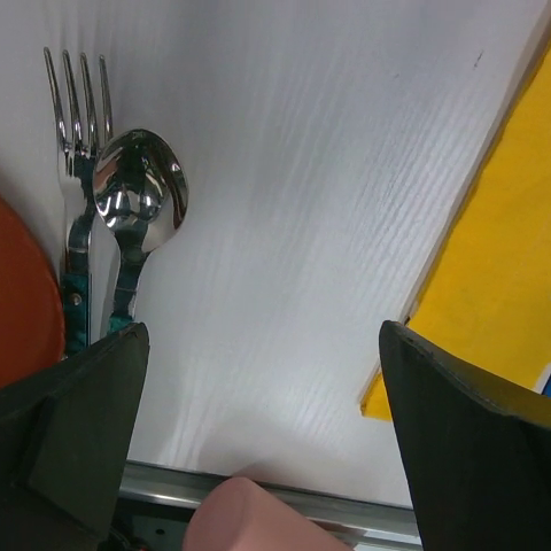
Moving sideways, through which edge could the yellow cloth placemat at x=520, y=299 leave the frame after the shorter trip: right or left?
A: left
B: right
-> B
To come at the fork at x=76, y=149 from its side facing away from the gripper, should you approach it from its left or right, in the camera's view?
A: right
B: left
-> B
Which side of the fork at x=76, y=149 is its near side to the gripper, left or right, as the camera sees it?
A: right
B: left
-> A
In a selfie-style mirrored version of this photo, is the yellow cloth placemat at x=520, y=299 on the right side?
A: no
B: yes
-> A
